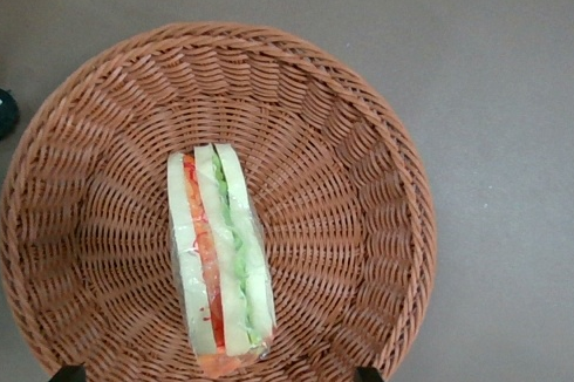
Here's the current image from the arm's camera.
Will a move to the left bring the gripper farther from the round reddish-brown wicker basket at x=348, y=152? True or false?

true

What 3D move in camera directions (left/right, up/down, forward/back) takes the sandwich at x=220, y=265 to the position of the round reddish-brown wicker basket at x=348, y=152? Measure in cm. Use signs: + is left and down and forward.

(-8.4, -7.4, 6.8)

